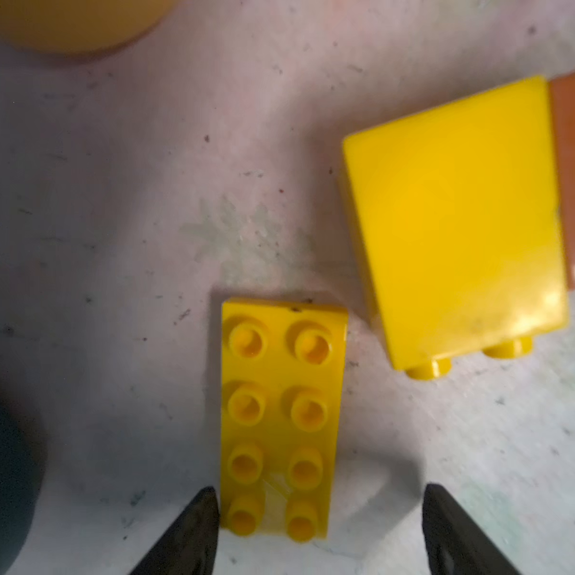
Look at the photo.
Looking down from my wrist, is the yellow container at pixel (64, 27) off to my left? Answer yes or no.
Yes.
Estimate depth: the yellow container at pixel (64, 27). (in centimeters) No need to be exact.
Relative to the camera, the yellow container at pixel (64, 27) sits at a depth of 6 cm.
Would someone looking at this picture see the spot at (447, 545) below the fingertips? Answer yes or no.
Yes.
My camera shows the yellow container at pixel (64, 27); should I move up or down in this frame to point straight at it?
To point straight at the yellow container at pixel (64, 27), the robot's hand shifts in its camera picture up.
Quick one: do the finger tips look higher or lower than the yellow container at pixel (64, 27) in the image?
In the image, the finger tips appear lower than the yellow container at pixel (64, 27).
